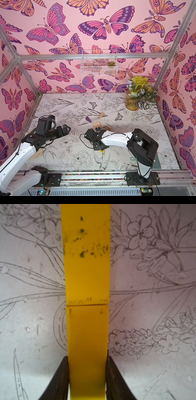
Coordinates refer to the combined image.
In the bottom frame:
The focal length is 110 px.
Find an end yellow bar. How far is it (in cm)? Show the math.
Position in the image: (87, 331)
Opposite edges: (68, 352), (107, 352)
Span in the image = 107 - 68 = 39 px
Actual span ≈ 2.9 cm
Distance = focal length * actual span / span in the image = 110 * 2.9 / 39 = 8.2 cm
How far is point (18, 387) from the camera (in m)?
0.102
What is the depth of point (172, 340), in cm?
10.5
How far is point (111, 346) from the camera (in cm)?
10.1
